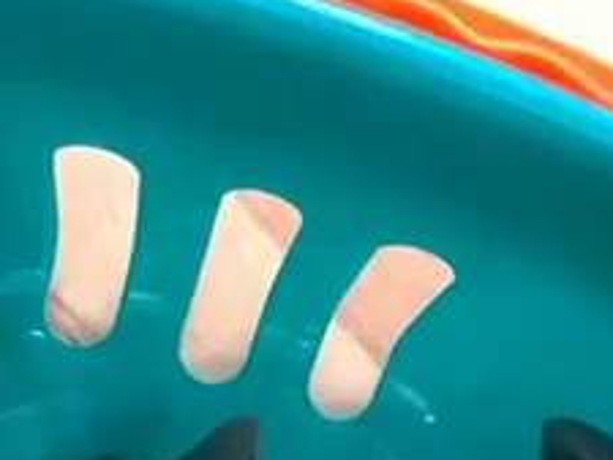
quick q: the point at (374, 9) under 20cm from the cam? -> yes
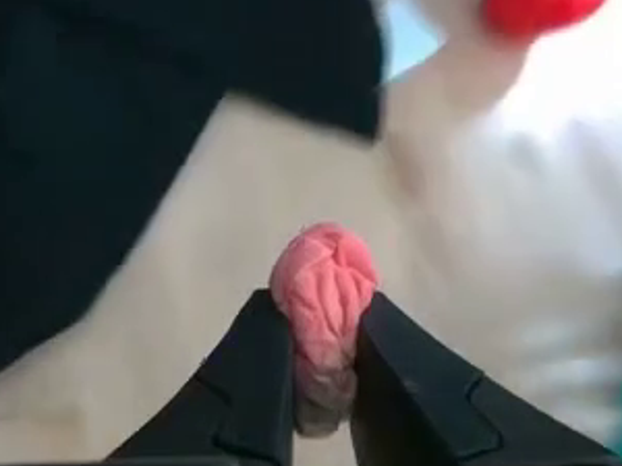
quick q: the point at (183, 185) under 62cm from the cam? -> yes
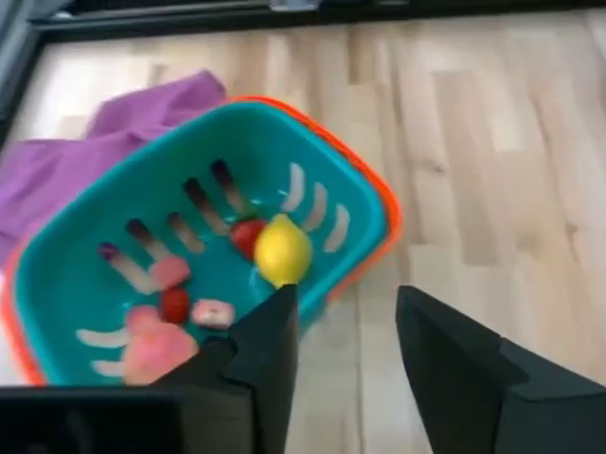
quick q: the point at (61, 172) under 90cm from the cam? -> yes
